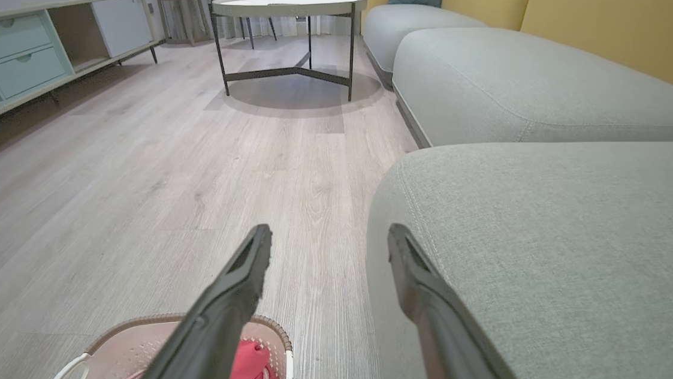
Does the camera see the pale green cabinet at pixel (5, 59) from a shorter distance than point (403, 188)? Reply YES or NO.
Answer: NO
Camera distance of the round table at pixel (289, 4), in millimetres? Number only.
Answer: 1393
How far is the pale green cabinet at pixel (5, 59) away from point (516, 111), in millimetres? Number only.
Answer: 1940
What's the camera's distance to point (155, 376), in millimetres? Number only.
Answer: 61
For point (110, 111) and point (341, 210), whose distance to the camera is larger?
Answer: point (110, 111)
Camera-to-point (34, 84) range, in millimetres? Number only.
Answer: 1311
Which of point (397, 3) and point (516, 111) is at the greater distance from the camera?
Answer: point (397, 3)
